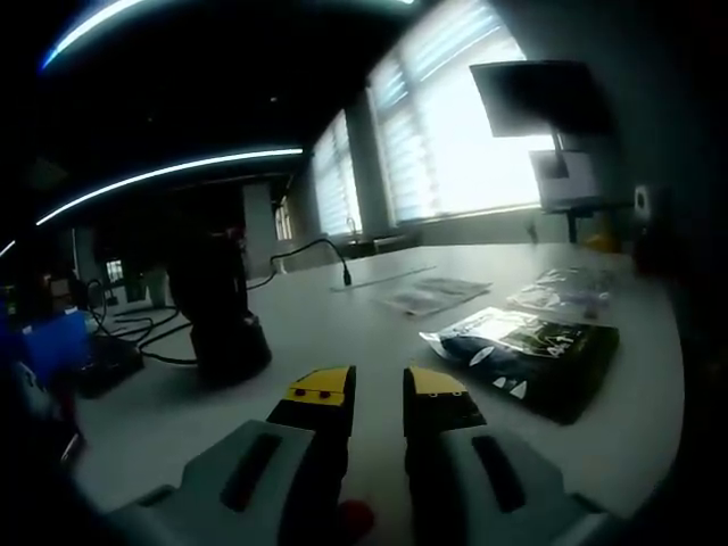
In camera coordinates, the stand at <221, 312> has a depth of 190 millimetres.
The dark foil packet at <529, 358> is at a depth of 146 millimetres.
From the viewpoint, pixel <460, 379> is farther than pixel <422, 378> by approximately 65 millimetres.
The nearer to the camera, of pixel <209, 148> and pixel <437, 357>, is pixel <437, 357>.
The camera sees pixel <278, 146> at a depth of 3241 millimetres.
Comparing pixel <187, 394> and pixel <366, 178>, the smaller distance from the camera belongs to pixel <187, 394>.
